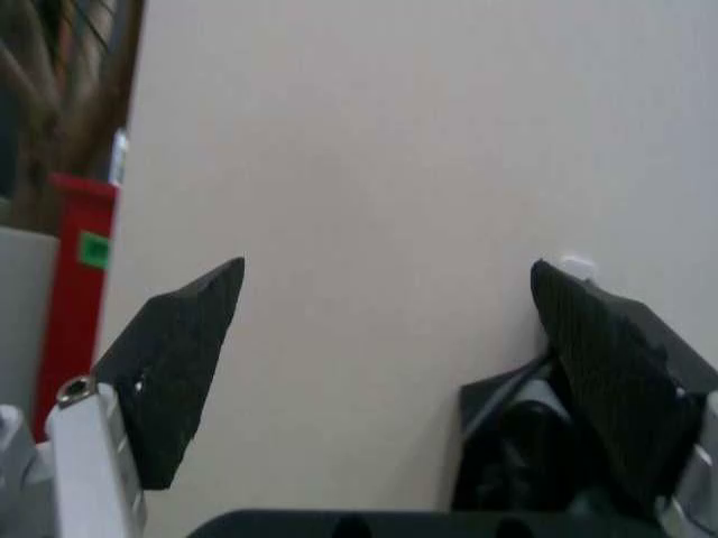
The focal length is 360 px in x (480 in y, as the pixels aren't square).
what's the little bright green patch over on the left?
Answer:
it looks like a small green label stuck on something red.
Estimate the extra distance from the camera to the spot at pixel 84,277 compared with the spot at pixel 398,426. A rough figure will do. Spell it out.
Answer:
Ten centimetres.
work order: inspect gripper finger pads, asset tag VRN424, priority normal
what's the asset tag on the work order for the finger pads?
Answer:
VRN424
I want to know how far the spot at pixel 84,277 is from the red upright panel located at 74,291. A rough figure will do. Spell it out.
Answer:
Two centimetres.
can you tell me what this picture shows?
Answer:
two dark gripper fingers are open in front of a plain pale surface, with a red object on the left and a black item with a cable at the lower right.
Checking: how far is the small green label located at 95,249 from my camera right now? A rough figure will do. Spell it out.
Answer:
Fifty-eight centimetres.
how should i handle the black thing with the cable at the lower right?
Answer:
gently, without tugging the cable
